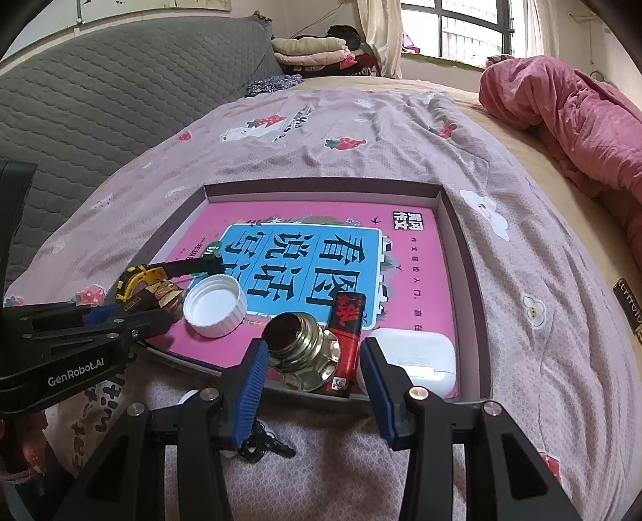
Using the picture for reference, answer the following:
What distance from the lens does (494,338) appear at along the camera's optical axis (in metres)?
0.147

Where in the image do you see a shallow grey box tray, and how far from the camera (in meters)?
(468,279), 0.165 meters

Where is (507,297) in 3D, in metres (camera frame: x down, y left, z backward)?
(0.030, -0.165, -0.180)

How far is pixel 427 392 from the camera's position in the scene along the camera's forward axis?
72 millimetres

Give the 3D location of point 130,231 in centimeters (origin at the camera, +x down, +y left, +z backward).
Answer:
(-4.9, 27.8, -30.0)

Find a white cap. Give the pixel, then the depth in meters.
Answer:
(214, 306), 0.182 meters

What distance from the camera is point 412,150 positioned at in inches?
15.66

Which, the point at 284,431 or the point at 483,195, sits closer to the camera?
the point at 284,431

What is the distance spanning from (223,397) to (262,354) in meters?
0.033

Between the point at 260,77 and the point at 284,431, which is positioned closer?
the point at 284,431

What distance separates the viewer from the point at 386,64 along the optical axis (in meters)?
1.785

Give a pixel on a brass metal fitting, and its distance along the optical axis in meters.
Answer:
(304, 352), 0.123 meters

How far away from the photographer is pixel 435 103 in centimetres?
55.9

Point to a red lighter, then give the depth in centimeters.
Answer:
(347, 341), 15.2 centimeters

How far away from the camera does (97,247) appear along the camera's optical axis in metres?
0.283

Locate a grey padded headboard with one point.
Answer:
[88,107]

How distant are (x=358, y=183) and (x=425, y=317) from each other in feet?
0.541

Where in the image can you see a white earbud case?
[410, 364]

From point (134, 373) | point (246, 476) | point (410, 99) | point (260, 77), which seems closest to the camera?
point (246, 476)

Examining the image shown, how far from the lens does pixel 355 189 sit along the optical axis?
0.277 metres

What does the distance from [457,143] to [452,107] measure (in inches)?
7.85

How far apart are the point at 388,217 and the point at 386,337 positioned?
0.503 ft

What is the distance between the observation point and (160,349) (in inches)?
6.39
